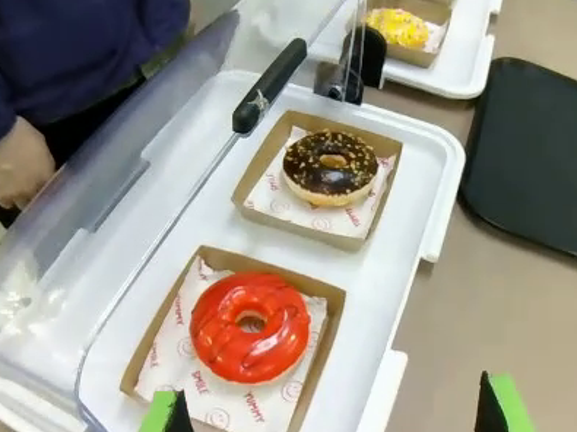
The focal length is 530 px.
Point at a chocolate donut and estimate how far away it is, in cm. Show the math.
Position in the image: (330, 168)
Opposite edges: (284, 167), (377, 167)
Size in pixels = 377 − 284 = 93 px
Real size ≈ 9.0 cm
Depth = focal length × real size ÷ size in pixels = 530 × 9.0 ÷ 93 = 51.3 cm
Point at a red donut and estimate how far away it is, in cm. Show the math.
Position in the image: (240, 355)
Opposite edges: (190, 328), (308, 328)
Size in pixels = 308 − 190 = 118 px
Real size ≈ 8.9 cm
Depth = focal length × real size ÷ size in pixels = 530 × 8.9 ÷ 118 = 40.0 cm
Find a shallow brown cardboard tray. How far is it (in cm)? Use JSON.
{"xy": [386, 146], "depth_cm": 54.2}
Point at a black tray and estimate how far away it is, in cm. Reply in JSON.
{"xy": [561, 172], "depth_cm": 57.0}
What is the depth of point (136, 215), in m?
0.26
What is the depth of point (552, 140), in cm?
60.6
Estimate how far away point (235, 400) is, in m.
0.39
